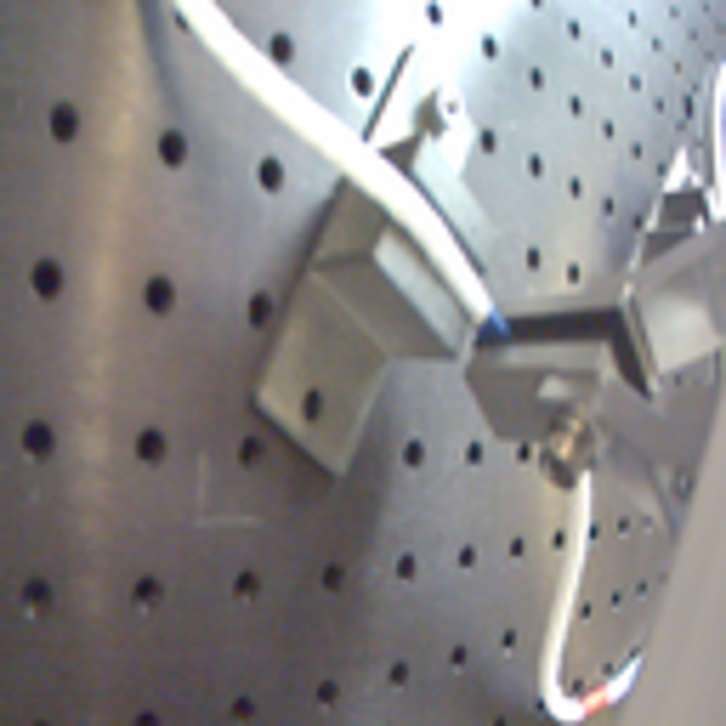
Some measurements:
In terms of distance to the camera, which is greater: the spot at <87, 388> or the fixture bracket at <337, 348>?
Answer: The fixture bracket at <337, 348>, I'd say.
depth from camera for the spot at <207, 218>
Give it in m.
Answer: I'd say 0.129 m.
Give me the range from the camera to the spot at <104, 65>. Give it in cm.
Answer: Its depth is about 11.3 cm.
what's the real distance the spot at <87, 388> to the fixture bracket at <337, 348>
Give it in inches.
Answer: About 2.4 in, straight-line.
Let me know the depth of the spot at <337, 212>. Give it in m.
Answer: 0.144 m from the camera.
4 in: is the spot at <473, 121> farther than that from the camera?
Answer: Yes.
